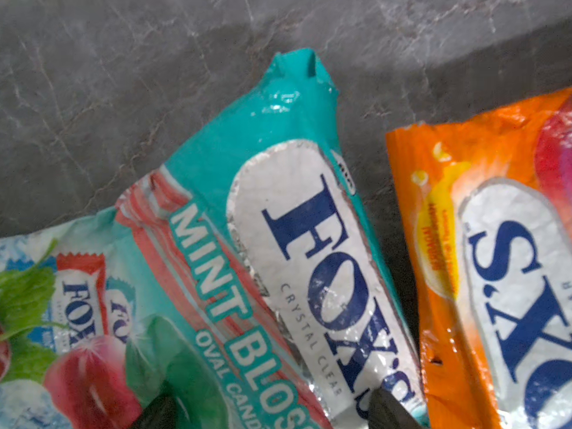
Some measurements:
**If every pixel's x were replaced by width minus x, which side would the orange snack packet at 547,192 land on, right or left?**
Left

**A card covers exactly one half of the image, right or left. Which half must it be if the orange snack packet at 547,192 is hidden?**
Right

